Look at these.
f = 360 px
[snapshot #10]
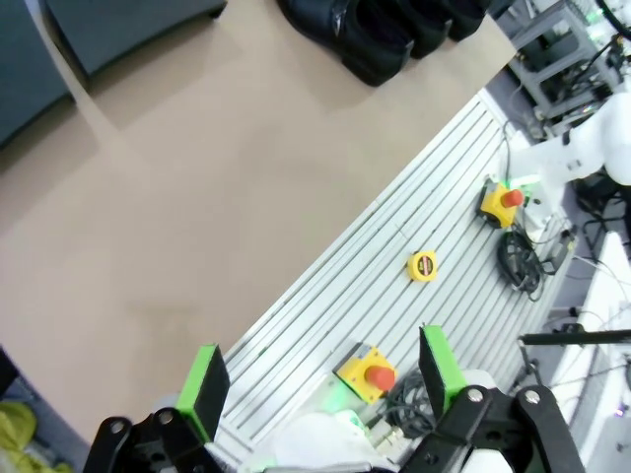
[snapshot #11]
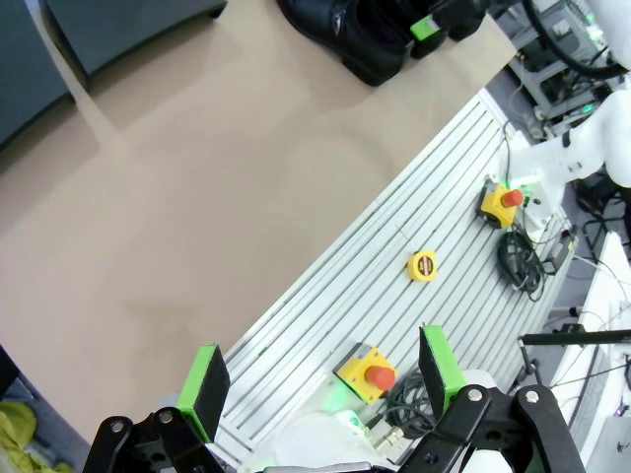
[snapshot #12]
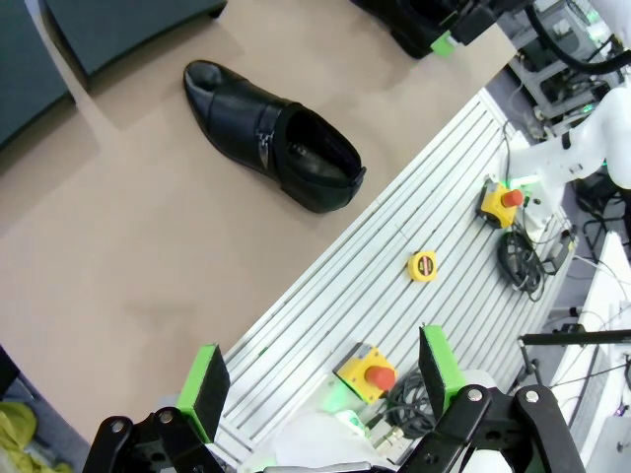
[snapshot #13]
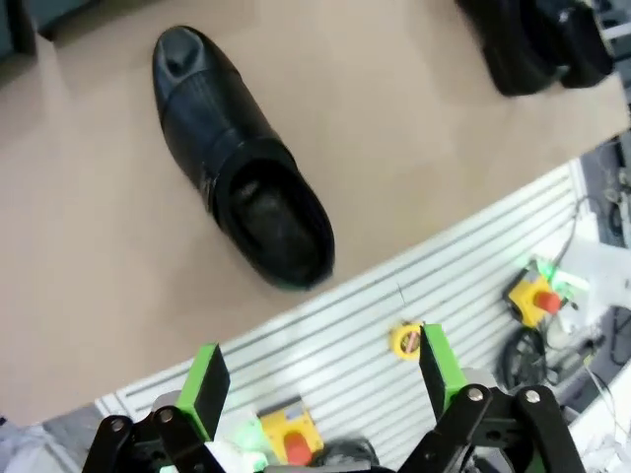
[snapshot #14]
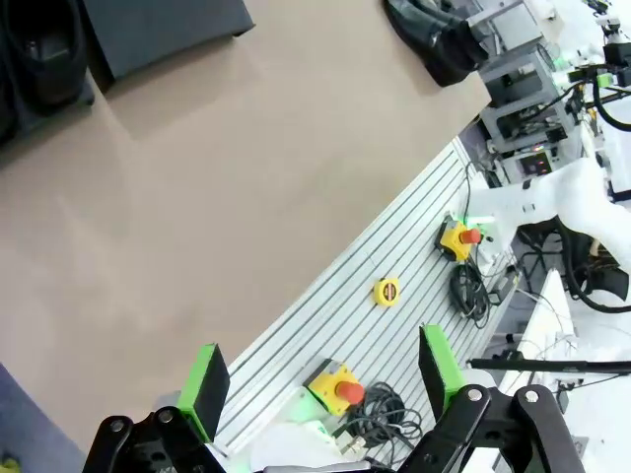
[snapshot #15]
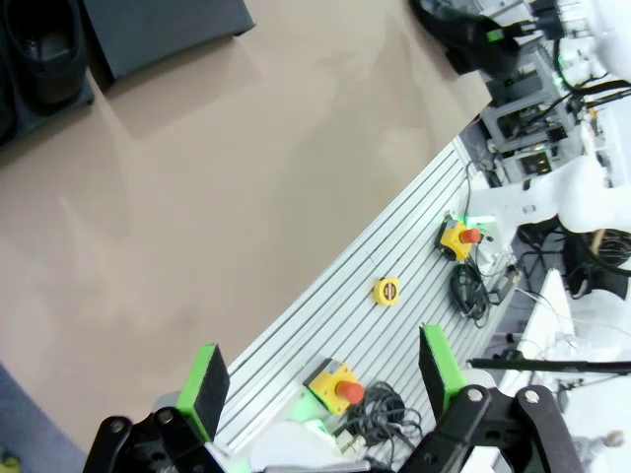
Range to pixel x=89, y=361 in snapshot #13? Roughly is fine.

It's 32 cm away.

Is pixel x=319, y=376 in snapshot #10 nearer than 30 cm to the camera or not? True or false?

false

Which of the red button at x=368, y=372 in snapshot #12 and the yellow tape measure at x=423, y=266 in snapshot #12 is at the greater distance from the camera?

That's the yellow tape measure.

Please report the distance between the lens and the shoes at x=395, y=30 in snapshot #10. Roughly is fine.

Its depth is about 49 cm.

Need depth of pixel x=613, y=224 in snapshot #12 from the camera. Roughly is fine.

About 219 cm from the camera.

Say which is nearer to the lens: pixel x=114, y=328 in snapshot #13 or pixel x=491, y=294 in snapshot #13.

Pixel x=114, y=328 in snapshot #13, by the look of it.

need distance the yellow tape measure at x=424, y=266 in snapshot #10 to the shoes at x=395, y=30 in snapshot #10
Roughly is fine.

That's roughly 43 cm.

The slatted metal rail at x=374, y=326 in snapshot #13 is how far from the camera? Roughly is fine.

About 55 cm.

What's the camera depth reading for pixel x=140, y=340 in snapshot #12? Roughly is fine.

Somewhere near 37 cm.

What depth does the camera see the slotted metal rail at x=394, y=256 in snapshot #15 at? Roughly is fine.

About 80 cm from the camera.

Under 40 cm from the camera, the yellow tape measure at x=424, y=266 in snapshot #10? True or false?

false

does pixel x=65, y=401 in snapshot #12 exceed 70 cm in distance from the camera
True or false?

false

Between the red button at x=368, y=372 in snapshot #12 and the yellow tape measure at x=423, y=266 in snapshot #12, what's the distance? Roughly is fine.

~24 cm

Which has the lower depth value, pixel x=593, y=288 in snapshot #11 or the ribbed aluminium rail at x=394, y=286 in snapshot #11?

That's the ribbed aluminium rail at x=394, y=286 in snapshot #11.

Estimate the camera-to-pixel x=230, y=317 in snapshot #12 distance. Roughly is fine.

Depth: 41 cm.

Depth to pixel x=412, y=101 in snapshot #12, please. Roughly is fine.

That's 57 cm.

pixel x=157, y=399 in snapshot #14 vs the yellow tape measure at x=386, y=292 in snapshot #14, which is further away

The more distant is the yellow tape measure at x=386, y=292 in snapshot #14.

